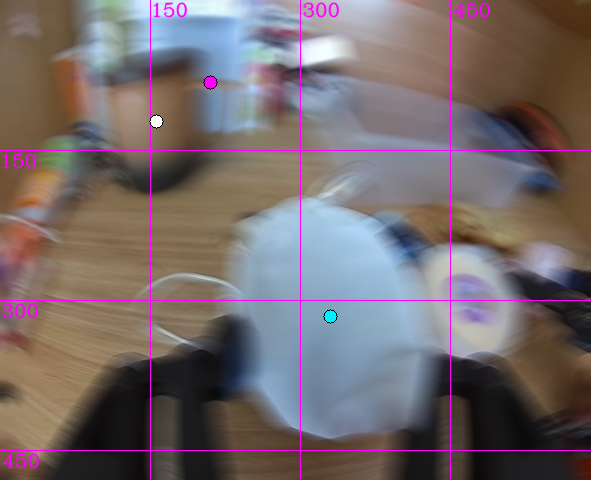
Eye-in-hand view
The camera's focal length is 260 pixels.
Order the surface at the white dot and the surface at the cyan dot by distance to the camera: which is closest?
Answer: The surface at the cyan dot
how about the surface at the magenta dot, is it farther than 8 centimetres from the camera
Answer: Yes
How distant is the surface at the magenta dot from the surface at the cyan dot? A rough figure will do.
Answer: 19 centimetres
